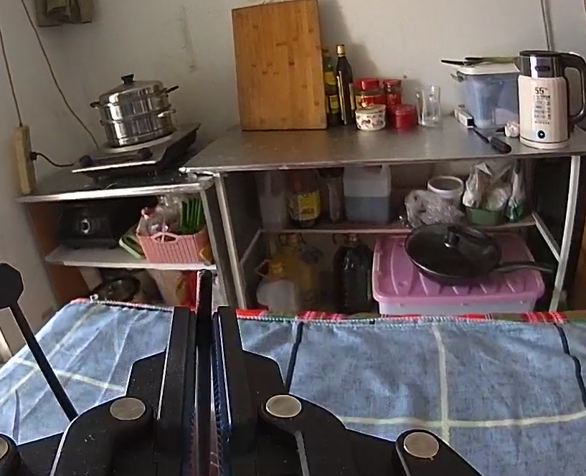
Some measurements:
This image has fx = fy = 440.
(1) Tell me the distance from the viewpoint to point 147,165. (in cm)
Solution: 121.9
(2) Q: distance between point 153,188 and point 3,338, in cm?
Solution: 78.5
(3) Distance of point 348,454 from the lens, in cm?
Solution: 7.0
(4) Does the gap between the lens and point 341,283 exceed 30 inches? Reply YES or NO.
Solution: YES
